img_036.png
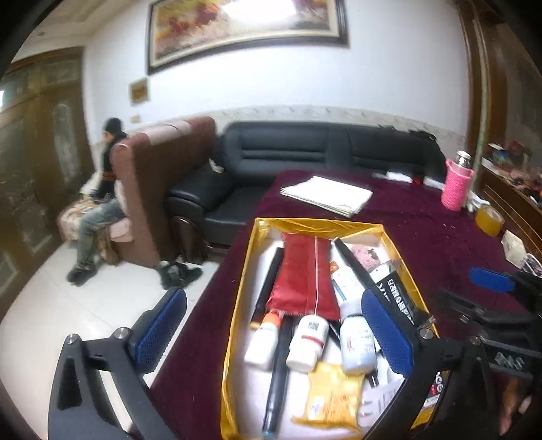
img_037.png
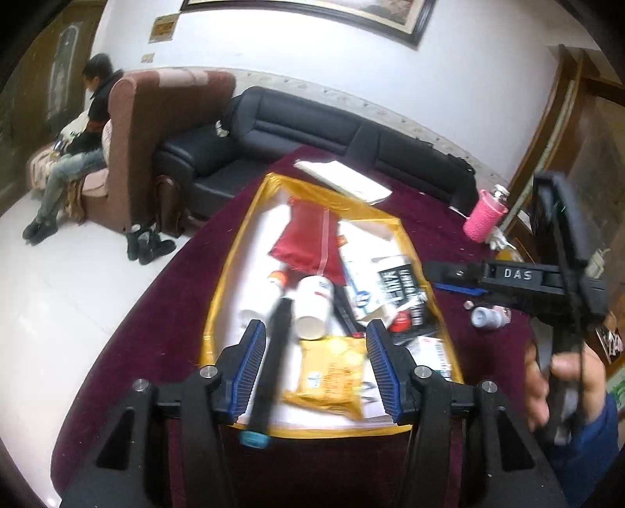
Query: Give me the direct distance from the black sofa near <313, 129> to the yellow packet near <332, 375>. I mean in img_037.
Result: approx. 56.9 inches
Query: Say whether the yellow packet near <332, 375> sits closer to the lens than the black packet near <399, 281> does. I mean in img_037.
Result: yes
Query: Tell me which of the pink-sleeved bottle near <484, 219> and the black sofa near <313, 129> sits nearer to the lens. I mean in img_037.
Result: the pink-sleeved bottle
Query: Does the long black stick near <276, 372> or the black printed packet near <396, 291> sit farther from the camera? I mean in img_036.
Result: the black printed packet
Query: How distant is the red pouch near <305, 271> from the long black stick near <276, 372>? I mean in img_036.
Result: approx. 4.7 inches
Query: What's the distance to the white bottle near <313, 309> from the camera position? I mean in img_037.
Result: approx. 7.5 inches
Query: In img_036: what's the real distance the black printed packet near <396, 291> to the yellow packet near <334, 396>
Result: approx. 5.2 inches
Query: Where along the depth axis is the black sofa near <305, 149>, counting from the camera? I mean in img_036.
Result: approx. 53.6 inches
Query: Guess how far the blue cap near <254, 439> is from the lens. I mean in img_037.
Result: approx. 3.8 inches
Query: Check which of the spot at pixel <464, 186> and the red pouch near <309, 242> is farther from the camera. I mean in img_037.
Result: the spot at pixel <464, 186>
